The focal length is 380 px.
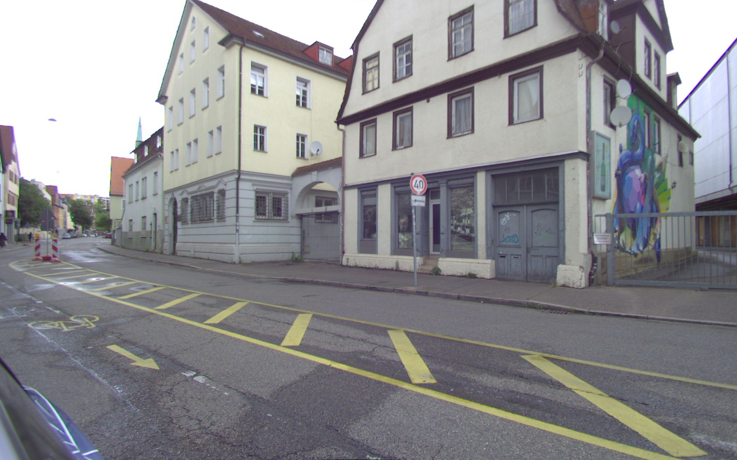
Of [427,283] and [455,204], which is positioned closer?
[427,283]

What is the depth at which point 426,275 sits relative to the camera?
13.8 meters

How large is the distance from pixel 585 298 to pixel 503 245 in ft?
12.0

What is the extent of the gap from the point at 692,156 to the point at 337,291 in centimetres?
2147

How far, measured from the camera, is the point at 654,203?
49.8 ft

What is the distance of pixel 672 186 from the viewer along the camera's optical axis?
17.2 m

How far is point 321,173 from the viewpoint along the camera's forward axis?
62.9 ft

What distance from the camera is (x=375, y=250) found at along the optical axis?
637 inches

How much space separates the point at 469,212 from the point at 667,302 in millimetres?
6110

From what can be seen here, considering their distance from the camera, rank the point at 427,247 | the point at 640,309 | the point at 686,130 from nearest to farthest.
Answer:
the point at 640,309 → the point at 427,247 → the point at 686,130

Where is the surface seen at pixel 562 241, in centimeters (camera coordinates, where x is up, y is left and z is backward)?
(-36, -566, -1086)

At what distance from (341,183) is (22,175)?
56.4m

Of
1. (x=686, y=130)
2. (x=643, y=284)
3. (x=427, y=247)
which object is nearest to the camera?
(x=643, y=284)

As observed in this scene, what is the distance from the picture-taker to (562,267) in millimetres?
10682

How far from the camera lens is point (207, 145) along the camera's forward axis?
2138cm

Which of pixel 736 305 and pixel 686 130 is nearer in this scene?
pixel 736 305

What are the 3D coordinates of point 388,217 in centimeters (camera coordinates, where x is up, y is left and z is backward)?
(44, -106, -1561)

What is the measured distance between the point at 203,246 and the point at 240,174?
210 inches

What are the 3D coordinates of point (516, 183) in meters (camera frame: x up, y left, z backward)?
(1.59, -5.58, -13.93)

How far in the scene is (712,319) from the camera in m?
7.02

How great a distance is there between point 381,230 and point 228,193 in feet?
28.2

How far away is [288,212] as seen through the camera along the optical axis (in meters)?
21.0

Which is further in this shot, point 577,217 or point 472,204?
point 472,204
